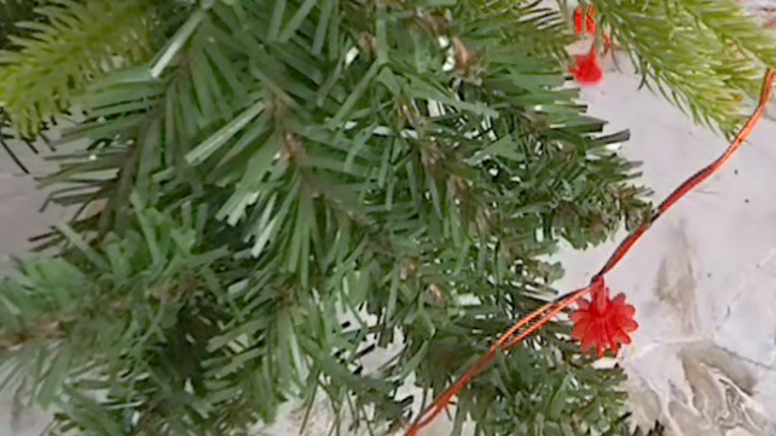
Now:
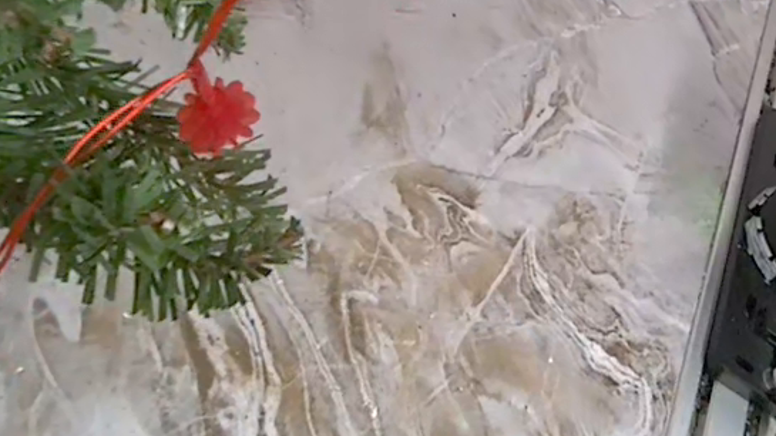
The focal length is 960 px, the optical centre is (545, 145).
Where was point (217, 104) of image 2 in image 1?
[606, 313]
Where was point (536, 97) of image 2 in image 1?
out of view
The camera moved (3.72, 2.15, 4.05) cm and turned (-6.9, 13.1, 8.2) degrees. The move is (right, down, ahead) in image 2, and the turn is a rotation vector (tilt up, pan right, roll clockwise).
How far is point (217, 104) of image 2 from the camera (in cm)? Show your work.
Match in image 1: (606, 313)
Lens distortion: small, but non-square pixels can throw off triangulation
Estimated depth ≈ 22.9 cm
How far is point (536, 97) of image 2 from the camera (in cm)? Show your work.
Match in image 1: out of view, so can't triangulate
Estimated depth ≈ 54.0 cm
